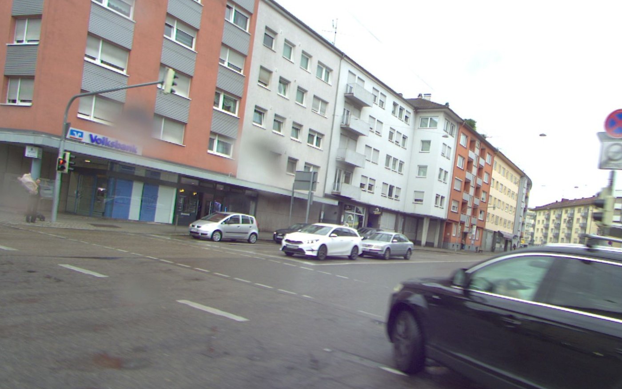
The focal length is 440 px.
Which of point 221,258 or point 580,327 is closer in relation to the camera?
point 580,327

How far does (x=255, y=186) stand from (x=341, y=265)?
1513 cm

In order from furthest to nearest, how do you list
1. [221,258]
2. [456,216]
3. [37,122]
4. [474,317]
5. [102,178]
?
[456,216] → [102,178] → [37,122] → [221,258] → [474,317]

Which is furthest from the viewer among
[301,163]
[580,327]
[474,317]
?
[301,163]

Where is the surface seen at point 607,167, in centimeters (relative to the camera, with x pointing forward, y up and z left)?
(864, 57, -618)

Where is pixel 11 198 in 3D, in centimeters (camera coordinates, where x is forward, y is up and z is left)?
(2421, -26, 1518)

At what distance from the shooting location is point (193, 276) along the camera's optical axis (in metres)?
10.1

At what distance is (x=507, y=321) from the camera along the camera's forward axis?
3.62m

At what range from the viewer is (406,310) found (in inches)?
209

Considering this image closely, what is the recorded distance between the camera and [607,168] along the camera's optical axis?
28.3 ft

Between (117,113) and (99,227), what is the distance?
6530 mm

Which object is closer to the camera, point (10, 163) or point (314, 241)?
point (314, 241)

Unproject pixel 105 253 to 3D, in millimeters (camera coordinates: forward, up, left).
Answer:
(12256, -1534, 5439)

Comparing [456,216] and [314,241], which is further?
[456,216]

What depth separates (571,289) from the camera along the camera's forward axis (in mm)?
3331

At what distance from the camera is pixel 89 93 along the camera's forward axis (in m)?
19.8

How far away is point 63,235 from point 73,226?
199 inches

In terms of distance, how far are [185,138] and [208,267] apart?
17696 millimetres

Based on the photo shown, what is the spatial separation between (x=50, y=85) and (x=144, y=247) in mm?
11570

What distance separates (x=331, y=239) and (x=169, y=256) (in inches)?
277

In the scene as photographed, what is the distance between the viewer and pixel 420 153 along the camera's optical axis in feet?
171

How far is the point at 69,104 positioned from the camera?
20.8 meters

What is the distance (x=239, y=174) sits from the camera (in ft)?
104
